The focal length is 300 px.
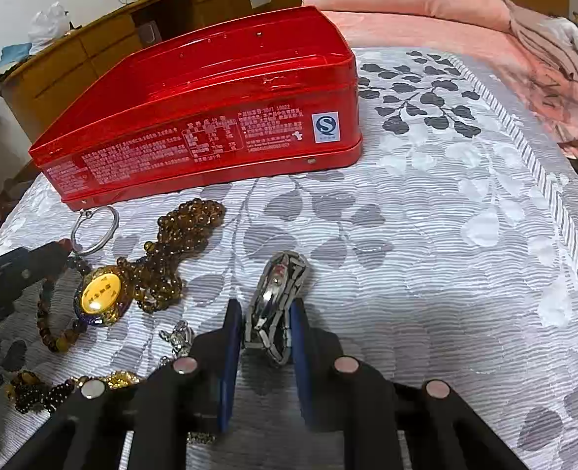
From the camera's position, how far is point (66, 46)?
3.201 feet

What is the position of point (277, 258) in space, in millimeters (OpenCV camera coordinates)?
(-5, 10, 133)

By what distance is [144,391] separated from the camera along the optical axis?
6.5 cm

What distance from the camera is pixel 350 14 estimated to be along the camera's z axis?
2.189 feet

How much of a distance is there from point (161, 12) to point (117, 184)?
7.138 ft

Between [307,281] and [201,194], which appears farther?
[201,194]

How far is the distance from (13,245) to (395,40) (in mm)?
757

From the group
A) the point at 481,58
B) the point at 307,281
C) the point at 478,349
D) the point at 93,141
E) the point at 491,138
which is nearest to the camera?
the point at 478,349

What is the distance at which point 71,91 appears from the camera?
3.647 ft

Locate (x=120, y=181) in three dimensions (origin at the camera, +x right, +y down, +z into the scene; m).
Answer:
(-0.119, -0.038, 0.189)

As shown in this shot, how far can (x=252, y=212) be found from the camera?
0.572 feet

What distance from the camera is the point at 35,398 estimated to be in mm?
102

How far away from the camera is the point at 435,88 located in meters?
0.239

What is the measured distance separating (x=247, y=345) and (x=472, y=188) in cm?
15.3

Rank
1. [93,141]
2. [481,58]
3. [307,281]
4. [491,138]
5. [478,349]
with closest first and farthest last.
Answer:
[478,349]
[307,281]
[93,141]
[491,138]
[481,58]

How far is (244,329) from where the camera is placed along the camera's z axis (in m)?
0.120

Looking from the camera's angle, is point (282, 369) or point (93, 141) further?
point (93, 141)

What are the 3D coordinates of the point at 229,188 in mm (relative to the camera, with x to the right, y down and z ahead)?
(-38, -30, 191)

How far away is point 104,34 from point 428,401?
1870 millimetres

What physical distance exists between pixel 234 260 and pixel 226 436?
0.086 meters

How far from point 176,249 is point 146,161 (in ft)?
0.223

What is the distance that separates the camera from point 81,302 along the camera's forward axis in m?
0.138
